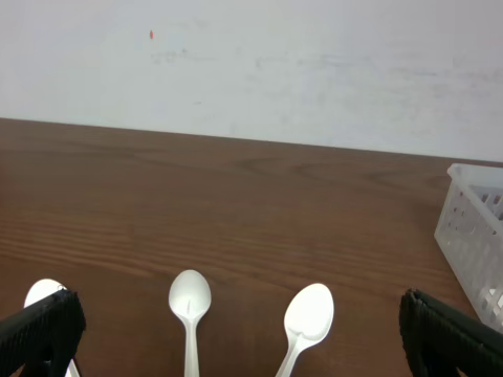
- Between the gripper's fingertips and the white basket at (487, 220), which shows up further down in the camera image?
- The gripper's fingertips.
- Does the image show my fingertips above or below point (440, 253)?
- Below.
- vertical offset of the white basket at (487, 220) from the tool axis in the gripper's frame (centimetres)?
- Down 8.0 centimetres.
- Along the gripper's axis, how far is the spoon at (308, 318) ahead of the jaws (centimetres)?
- 13.3 centimetres.
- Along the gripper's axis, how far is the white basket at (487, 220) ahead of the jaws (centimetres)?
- 17.9 centimetres.
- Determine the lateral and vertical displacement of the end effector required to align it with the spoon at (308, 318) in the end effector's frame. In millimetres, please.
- Right 59 millimetres; down 146 millimetres.
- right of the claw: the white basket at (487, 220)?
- Yep.
